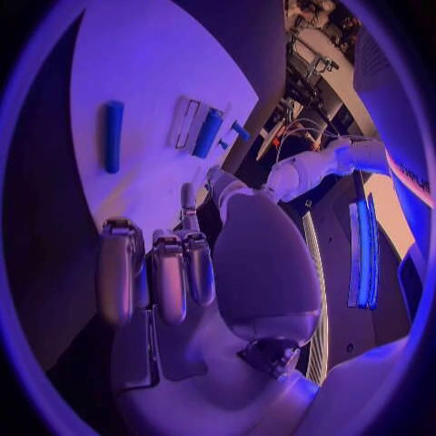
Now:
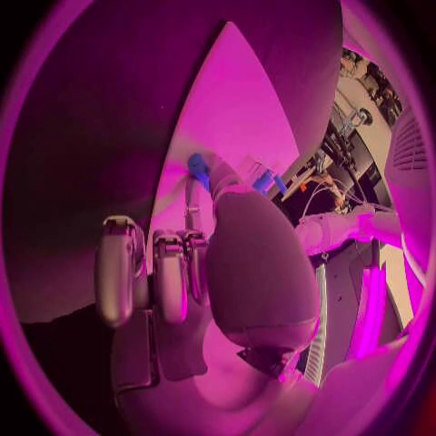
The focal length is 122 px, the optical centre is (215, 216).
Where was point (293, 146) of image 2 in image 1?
[247, 85]
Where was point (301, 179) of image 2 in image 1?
[272, 134]
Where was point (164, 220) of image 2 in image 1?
[105, 200]
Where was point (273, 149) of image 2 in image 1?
[218, 87]
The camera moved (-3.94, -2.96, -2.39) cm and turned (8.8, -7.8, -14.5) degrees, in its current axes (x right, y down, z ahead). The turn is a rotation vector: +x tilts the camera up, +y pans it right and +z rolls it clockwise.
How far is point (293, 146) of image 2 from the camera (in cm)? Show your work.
In image 1: (247, 85)
Lens distortion: too large to triangulate
Depth by eye ≈ 23.1 cm
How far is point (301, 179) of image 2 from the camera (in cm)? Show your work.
In image 1: (272, 134)
Lens distortion: too large to triangulate
Depth by eye ≈ 132.6 cm
